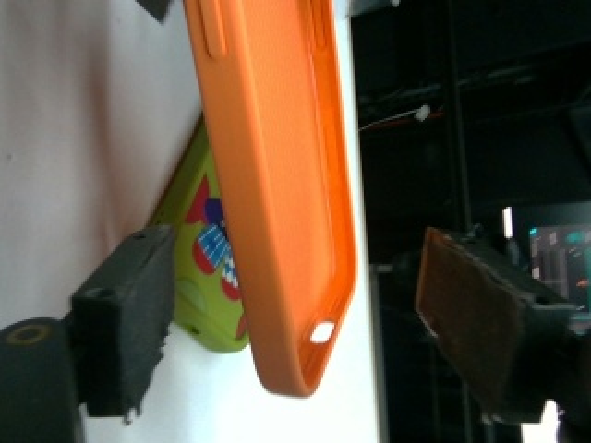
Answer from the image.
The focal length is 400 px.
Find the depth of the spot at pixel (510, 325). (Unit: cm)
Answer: 7.3 cm.
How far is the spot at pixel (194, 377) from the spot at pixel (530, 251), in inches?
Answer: 54.4 in.
